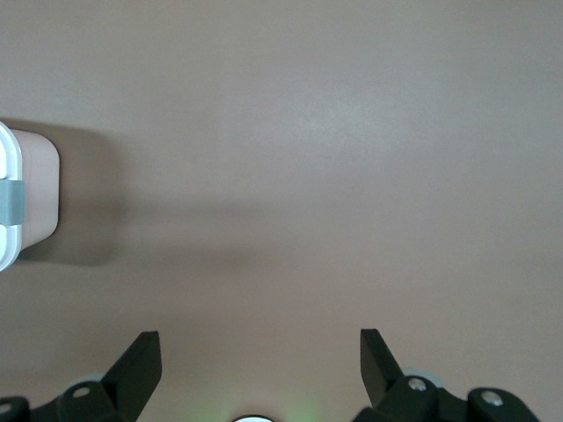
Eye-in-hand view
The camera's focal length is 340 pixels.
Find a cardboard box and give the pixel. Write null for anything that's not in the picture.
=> null
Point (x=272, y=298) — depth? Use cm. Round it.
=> 66 cm
